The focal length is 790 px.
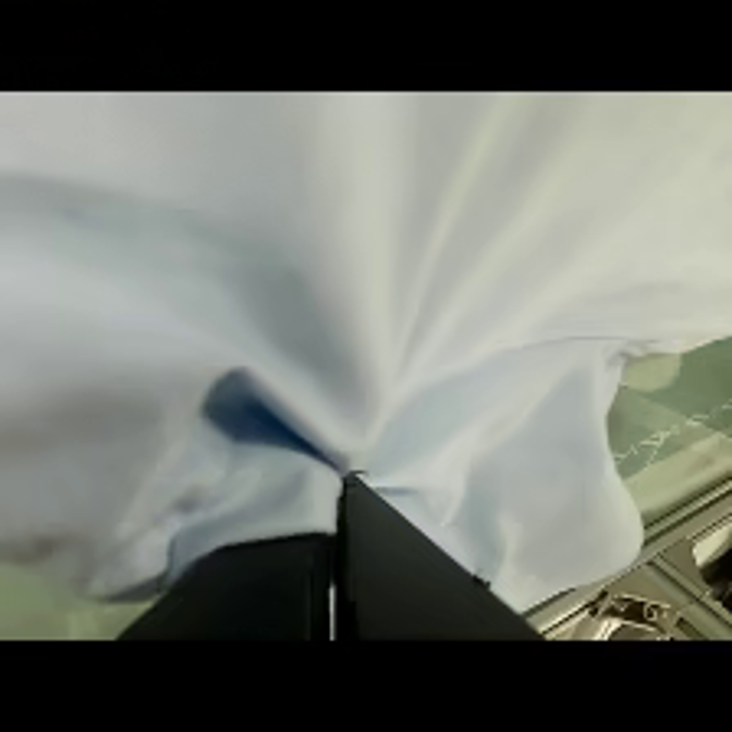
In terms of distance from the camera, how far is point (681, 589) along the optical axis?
1.277 feet

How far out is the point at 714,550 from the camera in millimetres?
544

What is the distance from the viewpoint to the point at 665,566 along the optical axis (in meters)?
0.40

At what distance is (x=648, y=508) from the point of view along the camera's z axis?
15.58 inches

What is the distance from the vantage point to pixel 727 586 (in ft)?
1.89

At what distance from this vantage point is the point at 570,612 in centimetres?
37.0

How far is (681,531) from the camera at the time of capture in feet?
1.38

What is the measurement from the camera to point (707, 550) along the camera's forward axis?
531 mm
